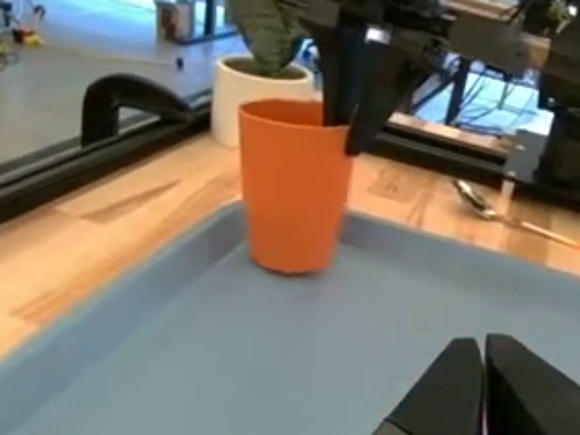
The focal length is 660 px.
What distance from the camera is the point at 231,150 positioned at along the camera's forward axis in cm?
66.0

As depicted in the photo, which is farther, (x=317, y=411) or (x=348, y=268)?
(x=348, y=268)

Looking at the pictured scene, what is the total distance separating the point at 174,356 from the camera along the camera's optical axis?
36.5 cm

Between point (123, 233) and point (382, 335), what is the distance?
0.643 feet

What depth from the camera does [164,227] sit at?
49.7 cm

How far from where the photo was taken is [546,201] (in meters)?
0.653

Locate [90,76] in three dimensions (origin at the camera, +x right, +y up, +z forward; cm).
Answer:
(-89.4, 64.7, 332.4)

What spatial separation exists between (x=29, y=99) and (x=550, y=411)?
10.149 ft

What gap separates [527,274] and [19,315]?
0.327 meters

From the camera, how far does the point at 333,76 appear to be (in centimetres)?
40.4

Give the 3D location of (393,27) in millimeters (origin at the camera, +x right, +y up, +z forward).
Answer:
(61, 110, 386)

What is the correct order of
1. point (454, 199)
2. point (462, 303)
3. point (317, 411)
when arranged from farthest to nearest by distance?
point (454, 199) > point (462, 303) > point (317, 411)

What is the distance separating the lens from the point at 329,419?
0.331 meters

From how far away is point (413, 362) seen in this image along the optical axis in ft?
1.248

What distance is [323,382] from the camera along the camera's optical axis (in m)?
0.357

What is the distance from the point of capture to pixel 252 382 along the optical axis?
0.352m

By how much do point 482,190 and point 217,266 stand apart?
1.056 feet

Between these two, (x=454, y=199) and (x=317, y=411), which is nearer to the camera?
(x=317, y=411)

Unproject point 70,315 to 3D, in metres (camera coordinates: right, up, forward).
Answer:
(-0.107, -0.050, 0.354)

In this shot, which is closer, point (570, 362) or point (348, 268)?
point (570, 362)

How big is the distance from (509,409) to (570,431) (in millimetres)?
14

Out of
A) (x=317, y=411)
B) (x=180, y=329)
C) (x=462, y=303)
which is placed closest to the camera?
(x=317, y=411)

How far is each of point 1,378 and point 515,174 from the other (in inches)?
20.02
